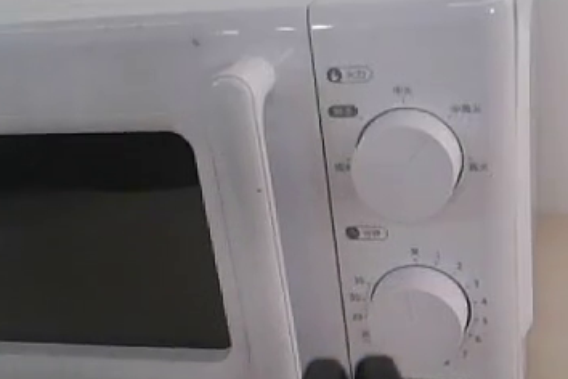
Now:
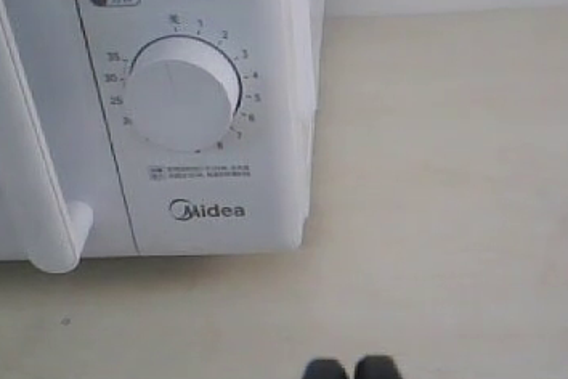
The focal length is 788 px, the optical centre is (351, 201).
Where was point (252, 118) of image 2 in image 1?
[478, 339]
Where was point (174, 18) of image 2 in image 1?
[414, 251]
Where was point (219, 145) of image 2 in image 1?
[446, 362]
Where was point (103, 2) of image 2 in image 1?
[356, 236]
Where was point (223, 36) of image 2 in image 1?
[458, 267]
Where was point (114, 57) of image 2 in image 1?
[360, 280]
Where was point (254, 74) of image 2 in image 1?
[483, 300]
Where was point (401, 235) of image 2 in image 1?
out of view
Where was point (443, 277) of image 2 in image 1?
out of view
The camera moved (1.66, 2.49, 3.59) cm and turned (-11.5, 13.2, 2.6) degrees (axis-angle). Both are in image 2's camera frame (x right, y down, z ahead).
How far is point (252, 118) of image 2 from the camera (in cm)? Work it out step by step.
Same point in image 1: (478, 339)
Lens distortion: small
Without the rotation = (478, 339) rotated by (11.5, -13.2, -2.6) degrees = (297, 177)
Shift in y = 177 - 118 = 59 px
Pixels from centre = 177 - 201 = -24 px
Depth = (focal length * move down - pixels from centre * move ahead) / shift = (788 * 2.49 - (-24) * 3.59) / 59 = (1962.12 - (-86.16)) / 59 = 2048.28 / 59 = 34.7 cm
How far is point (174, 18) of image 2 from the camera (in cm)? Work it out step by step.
Same point in image 1: (414, 251)
Lens distortion: small
Without the rotation = (414, 251) rotated by (11.5, -13.2, -2.6) degrees = (229, 92)
Shift in y = 92 - 18 = 74 px
Pixels from centre = 92 - 201 = -109 px
Depth = (focal length * move down - pixels from centre * move ahead) / shift = (788 * 2.49 - (-109) * 3.59) / 74 = (1962.12 - (-391.31)) / 74 = 2353.43 / 74 = 31.8 cm
